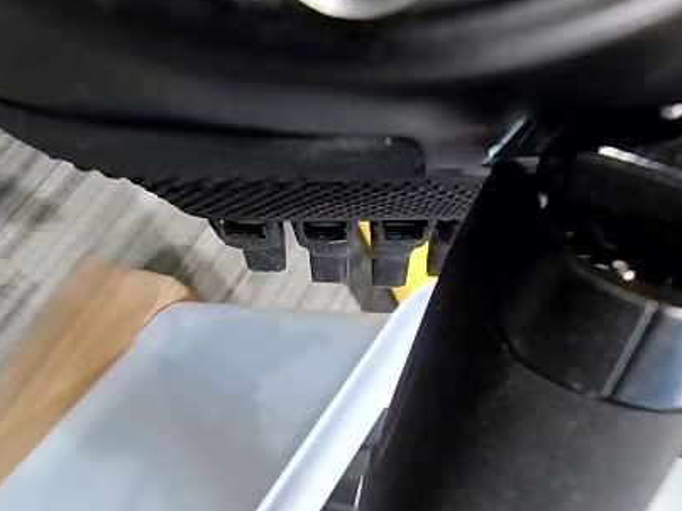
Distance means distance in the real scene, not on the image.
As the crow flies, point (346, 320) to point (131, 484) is 19.7 cm.
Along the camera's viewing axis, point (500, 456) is 6.2 cm out.
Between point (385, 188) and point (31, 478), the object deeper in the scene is point (31, 478).
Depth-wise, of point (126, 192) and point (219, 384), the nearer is point (219, 384).
